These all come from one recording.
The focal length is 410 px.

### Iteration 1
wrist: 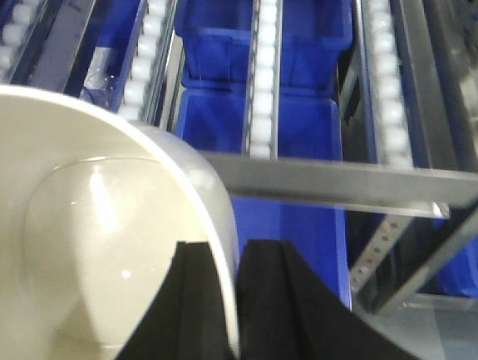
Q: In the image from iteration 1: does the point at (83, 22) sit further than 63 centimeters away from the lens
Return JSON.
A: {"answer": false}

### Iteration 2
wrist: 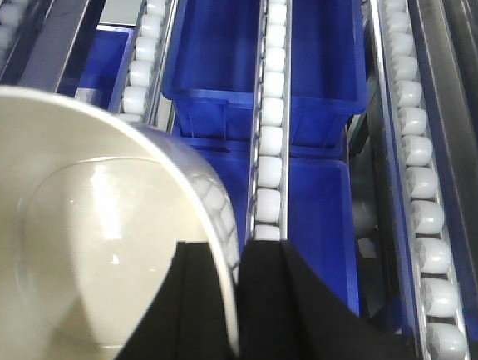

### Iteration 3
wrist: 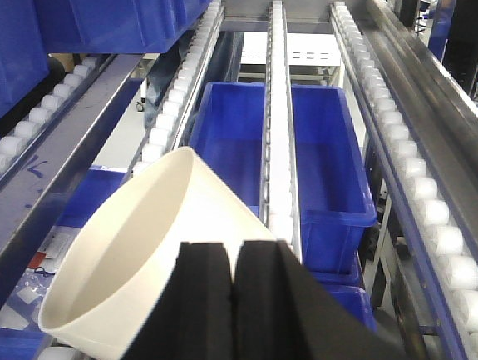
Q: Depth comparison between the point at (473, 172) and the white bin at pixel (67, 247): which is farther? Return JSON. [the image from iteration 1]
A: {"answer": "point at (473, 172)"}
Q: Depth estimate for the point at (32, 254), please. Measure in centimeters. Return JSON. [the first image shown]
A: {"answer_cm": 16.9}
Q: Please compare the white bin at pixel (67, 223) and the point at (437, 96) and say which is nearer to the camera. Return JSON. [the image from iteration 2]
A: {"answer": "white bin at pixel (67, 223)"}
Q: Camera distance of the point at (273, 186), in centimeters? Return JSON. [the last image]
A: {"answer_cm": 43.0}
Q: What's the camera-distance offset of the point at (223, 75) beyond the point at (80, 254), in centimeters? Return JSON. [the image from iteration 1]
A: {"answer_cm": 76.0}
